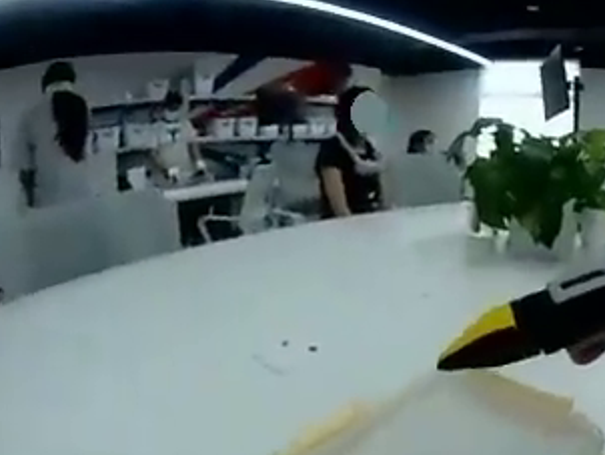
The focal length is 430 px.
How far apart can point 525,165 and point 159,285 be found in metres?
0.659

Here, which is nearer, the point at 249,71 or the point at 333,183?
the point at 333,183

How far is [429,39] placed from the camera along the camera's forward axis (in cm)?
454.1

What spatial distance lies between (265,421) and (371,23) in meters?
4.727

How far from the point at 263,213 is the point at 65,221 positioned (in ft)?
6.196

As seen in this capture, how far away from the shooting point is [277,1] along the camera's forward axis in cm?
379.4

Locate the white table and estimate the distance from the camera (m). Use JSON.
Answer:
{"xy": [91, 425], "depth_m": 0.305}

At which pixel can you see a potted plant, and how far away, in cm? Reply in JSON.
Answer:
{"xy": [541, 185], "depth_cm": 66.1}

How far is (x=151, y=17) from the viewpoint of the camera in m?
3.702

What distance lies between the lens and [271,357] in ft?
1.329

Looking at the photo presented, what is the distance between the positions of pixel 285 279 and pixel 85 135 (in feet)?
6.819

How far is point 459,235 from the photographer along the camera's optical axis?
37.38 inches

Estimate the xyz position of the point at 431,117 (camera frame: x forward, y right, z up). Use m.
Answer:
(5.529, 1.665, 1.562)

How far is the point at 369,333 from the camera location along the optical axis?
0.442m

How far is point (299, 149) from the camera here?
2.701 m

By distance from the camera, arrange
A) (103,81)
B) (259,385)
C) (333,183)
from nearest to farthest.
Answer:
(259,385) < (333,183) < (103,81)

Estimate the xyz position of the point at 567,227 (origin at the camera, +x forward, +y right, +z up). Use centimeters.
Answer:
(67.6, 48.0, 2.0)

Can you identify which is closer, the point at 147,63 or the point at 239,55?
the point at 147,63

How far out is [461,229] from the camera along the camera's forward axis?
3.402 ft
